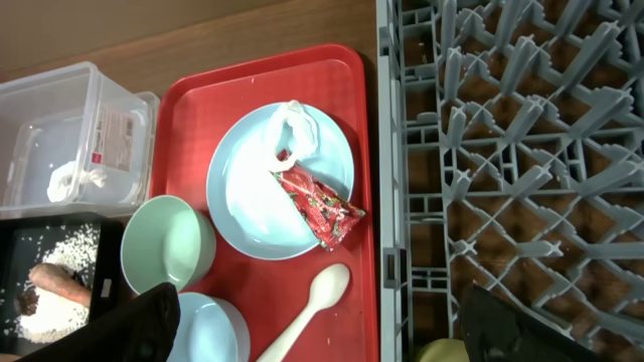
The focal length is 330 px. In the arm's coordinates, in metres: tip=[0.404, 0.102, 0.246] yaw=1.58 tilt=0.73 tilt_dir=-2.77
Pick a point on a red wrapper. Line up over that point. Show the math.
Red wrapper: at (329, 214)
Spot straight below the gripper: (383, 277)
Gap right in the picture: about -0.060 m
Gap up in the picture: about 0.058 m
Picture right, in the arm's axes = (cos(yaw), sin(yaw)) = (cos(1.58), sin(1.58)) = (-0.009, 1.000)
Picture up, in the arm's axes = (-sin(yaw), cos(yaw)) = (-1.000, -0.009)
Move = gap right * picture right + gap up * picture up = -0.060 * (-0.009, 1.000) + 0.058 * (-1.000, -0.009) = (-0.057, -0.061) m
Target = tip + move = (0.404, 0.102) + (-0.057, -0.061) = (0.347, 0.041) m
Length of the move = sqrt((-0.057)^2 + (-0.061)^2) = 0.083 m
Lined up to begin with (within 0.02 m)? 0.083 >= 0.02, so no
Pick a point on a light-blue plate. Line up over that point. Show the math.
Light-blue plate: at (260, 224)
Spot straight below the gripper: (383, 277)
Gap right in the picture: about -0.155 m
Gap up in the picture: about 0.052 m
Picture right, in the arm's axes = (cos(yaw), sin(yaw)) = (cos(1.58), sin(1.58)) = (-0.009, 1.000)
Picture up, in the arm's axes = (-sin(yaw), cos(yaw)) = (-1.000, -0.009)
Move = gap right * picture right + gap up * picture up = -0.155 * (-0.009, 1.000) + 0.052 * (-1.000, -0.009) = (-0.051, -0.155) m
Target = tip + move = (0.404, 0.102) + (-0.051, -0.155) = (0.353, -0.053) m
Length of the move = sqrt((-0.051)^2 + (-0.155)^2) = 0.163 m
Lined up to begin with (within 0.02 m)? 0.163 >= 0.02, so no
